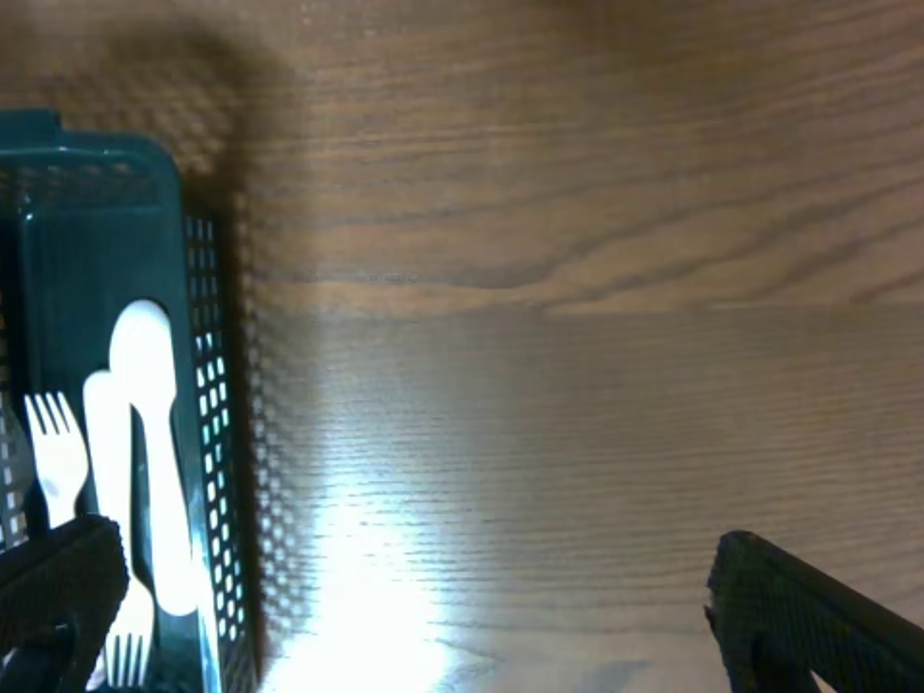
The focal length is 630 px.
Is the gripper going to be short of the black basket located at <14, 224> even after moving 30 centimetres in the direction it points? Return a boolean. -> false
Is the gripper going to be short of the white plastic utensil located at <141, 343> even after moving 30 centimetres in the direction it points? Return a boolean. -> false
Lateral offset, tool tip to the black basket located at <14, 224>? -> Around 19.1 centimetres to the left.
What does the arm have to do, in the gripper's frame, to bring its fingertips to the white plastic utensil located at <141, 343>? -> Go 13.1 centimetres to the left, 5.3 centimetres down and 19.9 centimetres forward.
